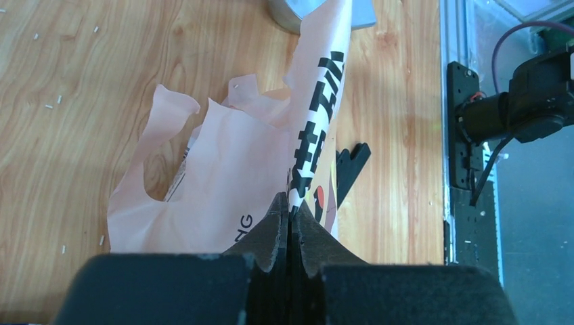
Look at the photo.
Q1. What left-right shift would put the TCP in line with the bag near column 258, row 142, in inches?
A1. 0.7 left

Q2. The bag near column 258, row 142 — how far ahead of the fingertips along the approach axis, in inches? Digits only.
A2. 1.2

